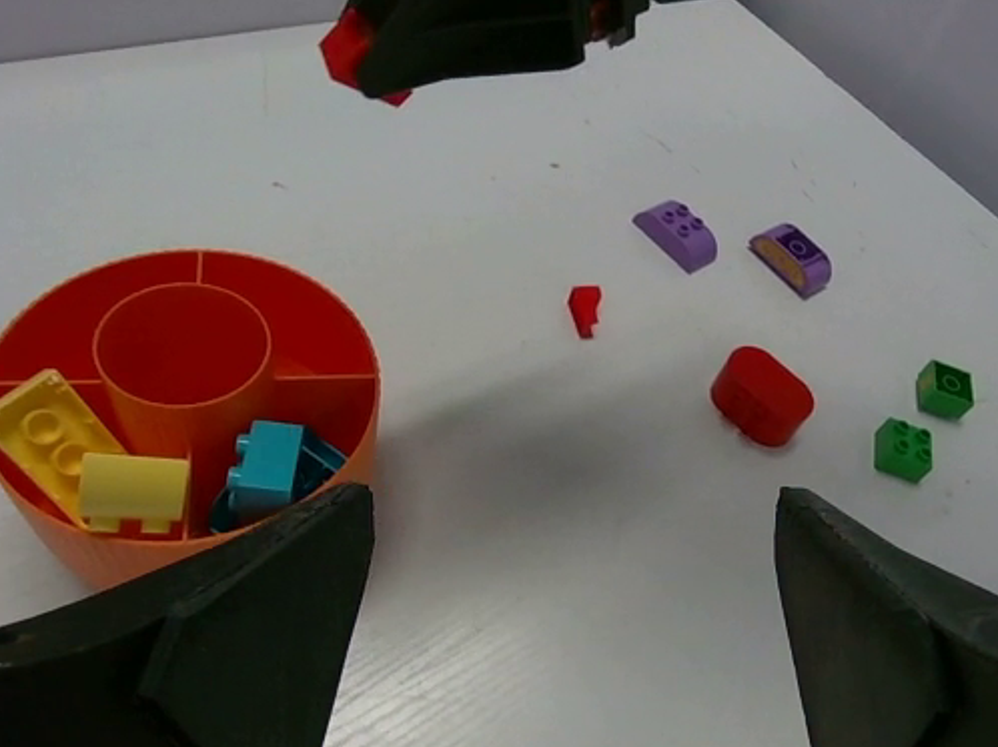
Question: With the gripper opened to 1.7 cm, will the green lego at (904,449) fit between the fingers?
Answer: no

Question: How long would a straight line from the green lego at (904,449) to the purple brick at (674,225) be in cm? Roughly is fine.
Answer: 23

